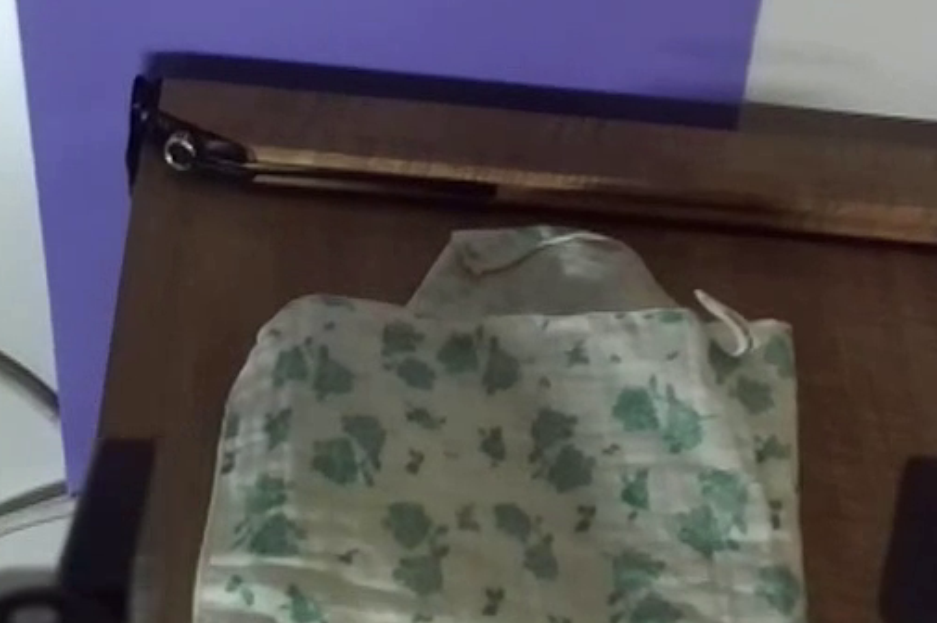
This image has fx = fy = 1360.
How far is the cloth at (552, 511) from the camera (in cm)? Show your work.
True size ≈ 16.8 cm
Endpoints: (207, 524), (796, 503)
Apparent size = √((796 - 207)² + (524 - 503)²) = 589 px
Depth = focal length × true size / apparent size = 1360 × 16.8 / 589 = 38.8 cm
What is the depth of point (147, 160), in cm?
47.2
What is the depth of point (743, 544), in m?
0.380
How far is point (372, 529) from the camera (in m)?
0.359
